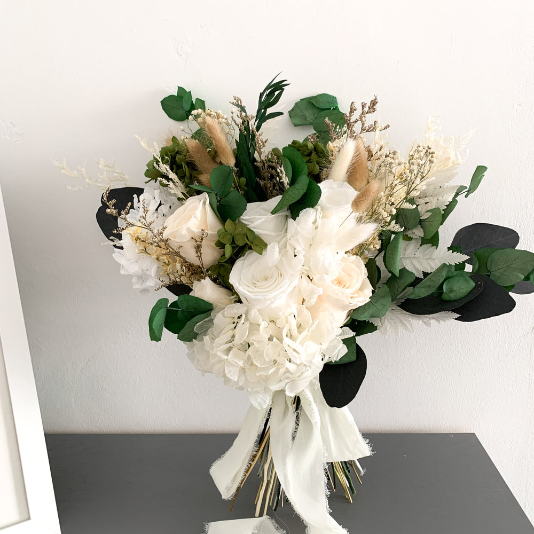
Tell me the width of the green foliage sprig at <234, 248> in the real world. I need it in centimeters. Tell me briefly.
About 5.0 cm across.
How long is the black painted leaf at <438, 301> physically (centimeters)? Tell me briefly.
7.1 cm, roughly.
